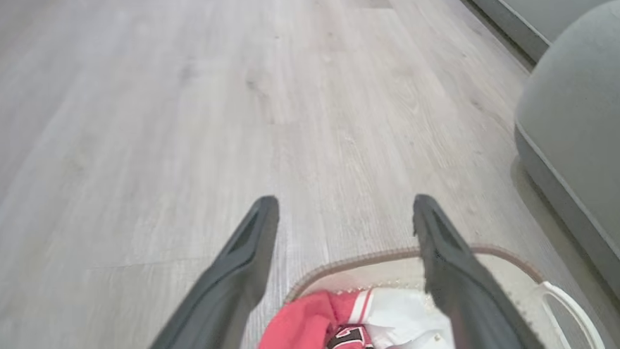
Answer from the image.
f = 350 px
**Question:** I'd like to know how much farther the spot at (556, 273) is than the white basket seen at (576, 331) from where the camera is.
[A] 20.2 cm
[B] 32.3 cm
[C] 51.6 cm
**Answer:** A

**Question:** depth of the spot at (403, 59)
[A] 32.0 cm
[B] 46.0 cm
[C] 94.9 cm
[D] 66.0 cm
**Answer:** C

**Question:** depth of the spot at (470, 173)
[A] 136.6 cm
[B] 31.5 cm
[C] 65.6 cm
**Answer:** C

**Question:** camera to the spot at (129, 347) distance pls
[A] 11.5 cm
[B] 48.0 cm
[C] 23.5 cm
**Answer:** B

**Question:** Compared with the spot at (339, 11), is the spot at (393, 221) closer to the camera?
[A] Yes
[B] No
**Answer:** A

**Question:** distance from camera to the spot at (55, 335)?
[A] 49.7 cm
[B] 26.6 cm
**Answer:** A

**Question:** How far is it from the white basket seen at (576, 331) over to the spot at (470, 173)?
[A] 22.1 cm
[B] 38.7 cm
**Answer:** B

